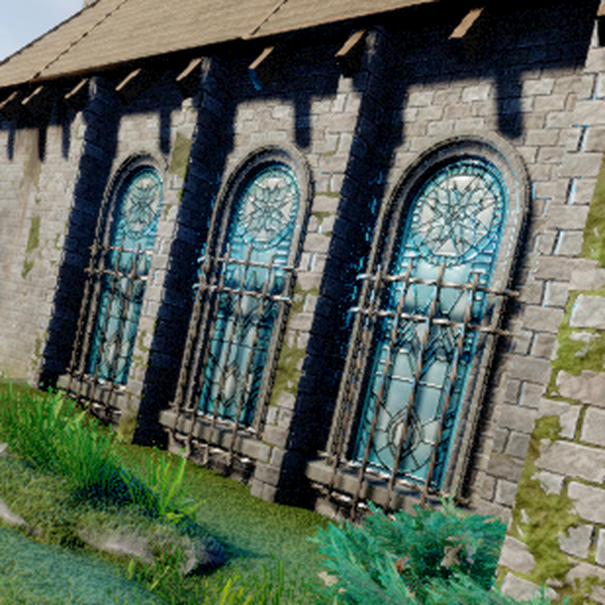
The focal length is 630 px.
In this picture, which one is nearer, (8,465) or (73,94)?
(8,465)

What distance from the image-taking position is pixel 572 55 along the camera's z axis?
22.5 ft

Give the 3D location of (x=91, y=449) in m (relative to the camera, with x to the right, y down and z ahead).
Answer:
(-1.98, 1.41, 5.84)

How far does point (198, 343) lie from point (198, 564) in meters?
4.75

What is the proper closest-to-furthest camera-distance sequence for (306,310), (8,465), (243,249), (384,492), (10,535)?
(10,535), (8,465), (384,492), (306,310), (243,249)

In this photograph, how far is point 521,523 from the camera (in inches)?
123

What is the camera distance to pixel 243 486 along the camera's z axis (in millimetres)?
8160

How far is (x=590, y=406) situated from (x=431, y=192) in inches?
194

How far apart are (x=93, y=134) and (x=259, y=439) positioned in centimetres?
673

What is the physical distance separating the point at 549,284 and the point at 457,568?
3173 millimetres

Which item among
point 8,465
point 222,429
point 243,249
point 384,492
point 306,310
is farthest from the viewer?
point 243,249

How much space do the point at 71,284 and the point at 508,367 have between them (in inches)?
330

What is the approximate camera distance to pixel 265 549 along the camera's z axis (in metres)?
5.84

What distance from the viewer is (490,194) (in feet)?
23.5

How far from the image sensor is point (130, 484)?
604 cm

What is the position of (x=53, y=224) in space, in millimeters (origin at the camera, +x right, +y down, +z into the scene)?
(-4805, -1380, 12979)

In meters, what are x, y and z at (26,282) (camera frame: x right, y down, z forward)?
(-5.55, -0.26, 13.28)

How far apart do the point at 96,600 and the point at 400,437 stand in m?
3.70

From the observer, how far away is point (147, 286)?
32.6 ft

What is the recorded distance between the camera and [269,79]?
9062 mm

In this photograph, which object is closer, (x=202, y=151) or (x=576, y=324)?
(x=576, y=324)

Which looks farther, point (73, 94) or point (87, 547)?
point (73, 94)

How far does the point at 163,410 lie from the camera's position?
9624 mm
